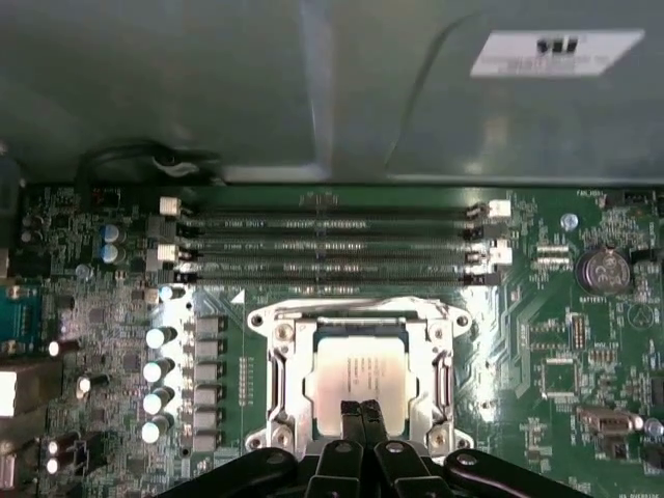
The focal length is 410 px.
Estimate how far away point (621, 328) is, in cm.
19.0
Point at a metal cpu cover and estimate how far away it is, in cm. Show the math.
Pixel: (347, 350)
Endpoints: (267, 377), (452, 377)
Size in pixels = 452 - 267 = 185 px
Real size: about 8.2 cm
Depth = focal length * real size / size in pixels = 410 * 8.2 / 185 = 18.2 cm
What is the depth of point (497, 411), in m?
0.186
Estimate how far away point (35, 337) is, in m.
0.187
